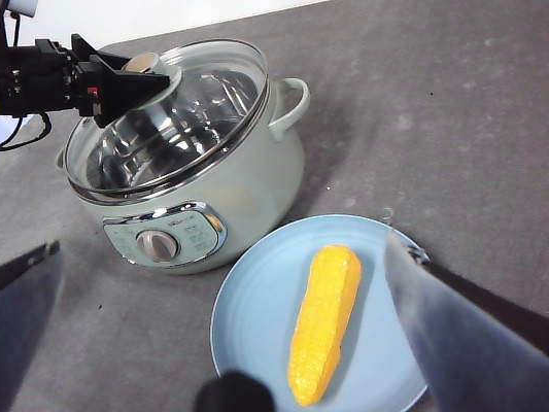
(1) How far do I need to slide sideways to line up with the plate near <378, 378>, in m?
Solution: Right 0.11m.
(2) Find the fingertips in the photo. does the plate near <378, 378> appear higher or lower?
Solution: Lower.
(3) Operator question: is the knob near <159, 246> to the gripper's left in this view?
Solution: Yes.
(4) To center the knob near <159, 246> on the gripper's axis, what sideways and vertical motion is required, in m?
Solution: Left 0.06m; down 0.16m.
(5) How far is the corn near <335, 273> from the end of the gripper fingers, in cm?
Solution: Roughly 28cm.
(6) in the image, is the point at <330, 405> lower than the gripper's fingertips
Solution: Yes.
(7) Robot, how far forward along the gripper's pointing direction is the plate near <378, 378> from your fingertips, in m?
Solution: Roughly 0.16m.
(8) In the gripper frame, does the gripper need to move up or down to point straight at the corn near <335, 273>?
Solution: Down.
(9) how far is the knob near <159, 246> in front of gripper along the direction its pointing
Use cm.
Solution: Roughly 26cm.
